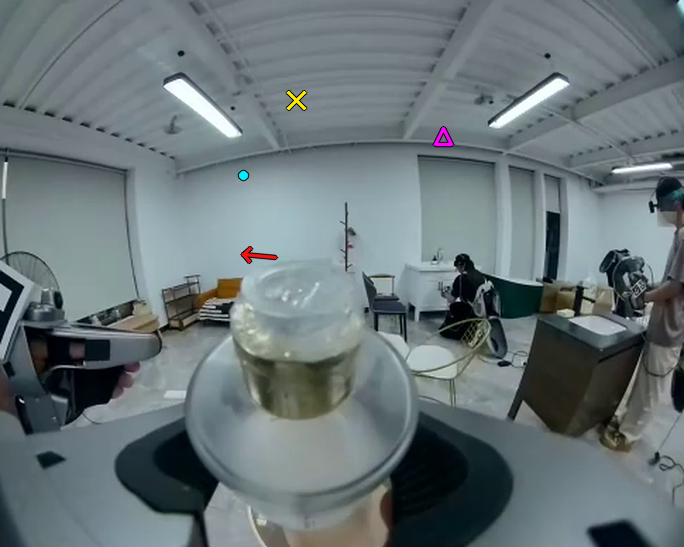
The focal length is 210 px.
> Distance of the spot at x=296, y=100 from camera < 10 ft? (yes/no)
Yes.
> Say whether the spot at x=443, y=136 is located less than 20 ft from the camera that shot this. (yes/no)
Yes.
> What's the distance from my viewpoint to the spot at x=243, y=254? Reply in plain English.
Approximately 10.9 ft.
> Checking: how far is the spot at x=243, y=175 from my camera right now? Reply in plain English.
Around 10.4 ft.
